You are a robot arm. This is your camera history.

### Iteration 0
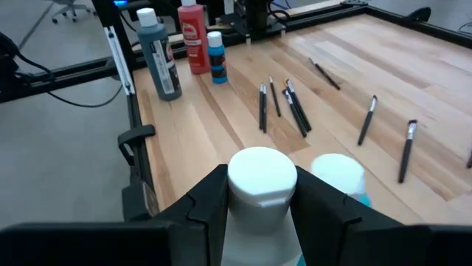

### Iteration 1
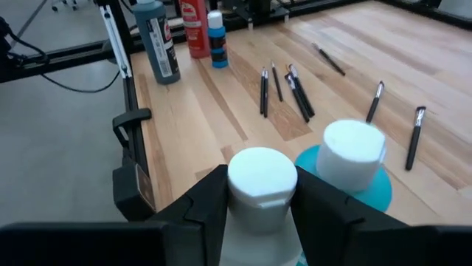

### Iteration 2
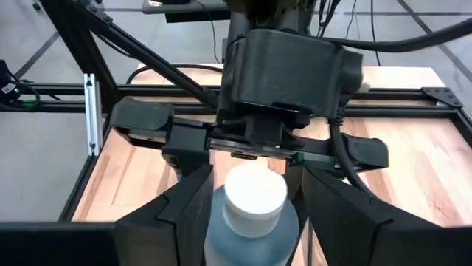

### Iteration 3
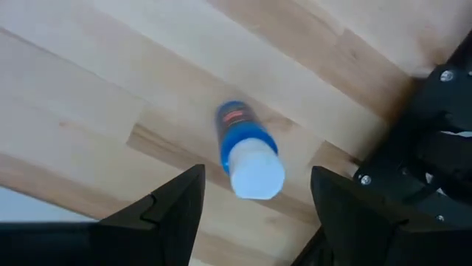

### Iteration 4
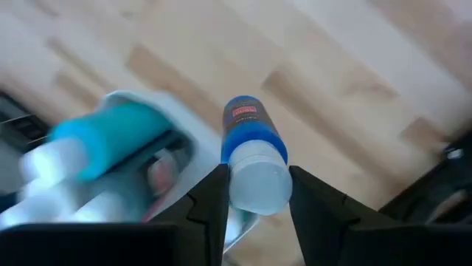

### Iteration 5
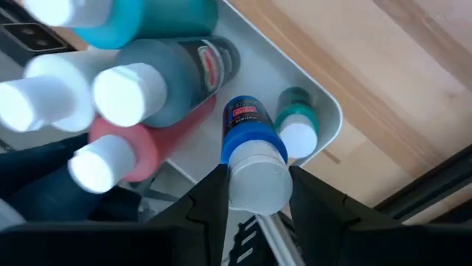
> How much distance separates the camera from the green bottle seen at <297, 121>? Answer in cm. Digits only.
17
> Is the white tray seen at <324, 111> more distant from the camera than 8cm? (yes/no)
Yes.
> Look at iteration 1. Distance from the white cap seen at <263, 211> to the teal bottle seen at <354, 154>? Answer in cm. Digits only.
5
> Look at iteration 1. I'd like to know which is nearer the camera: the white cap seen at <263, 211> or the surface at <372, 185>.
white cap seen at <263, 211>
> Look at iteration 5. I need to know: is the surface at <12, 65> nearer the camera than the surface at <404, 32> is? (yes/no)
No.
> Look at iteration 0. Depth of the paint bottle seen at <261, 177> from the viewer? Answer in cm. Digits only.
9
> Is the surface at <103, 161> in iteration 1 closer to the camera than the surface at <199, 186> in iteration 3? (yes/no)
No.
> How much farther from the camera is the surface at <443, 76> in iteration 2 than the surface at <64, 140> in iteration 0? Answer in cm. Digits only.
26
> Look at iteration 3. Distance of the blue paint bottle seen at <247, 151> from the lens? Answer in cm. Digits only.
12
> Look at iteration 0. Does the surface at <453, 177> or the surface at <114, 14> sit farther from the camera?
surface at <114, 14>
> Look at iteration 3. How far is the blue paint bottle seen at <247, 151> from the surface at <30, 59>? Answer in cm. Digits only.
18
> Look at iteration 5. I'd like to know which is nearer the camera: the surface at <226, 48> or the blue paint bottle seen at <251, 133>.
blue paint bottle seen at <251, 133>
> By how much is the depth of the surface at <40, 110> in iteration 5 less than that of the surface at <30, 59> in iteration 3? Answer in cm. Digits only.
5
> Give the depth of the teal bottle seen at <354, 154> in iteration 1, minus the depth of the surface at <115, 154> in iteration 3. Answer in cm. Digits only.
-11
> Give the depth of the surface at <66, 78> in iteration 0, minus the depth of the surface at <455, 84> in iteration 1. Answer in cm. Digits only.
15
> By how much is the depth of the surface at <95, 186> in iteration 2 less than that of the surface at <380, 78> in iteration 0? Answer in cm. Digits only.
7
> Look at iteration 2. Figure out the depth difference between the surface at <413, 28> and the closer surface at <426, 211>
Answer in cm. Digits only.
203
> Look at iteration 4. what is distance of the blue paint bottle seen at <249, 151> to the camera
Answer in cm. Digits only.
10
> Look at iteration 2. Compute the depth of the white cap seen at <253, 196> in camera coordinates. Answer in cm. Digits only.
10
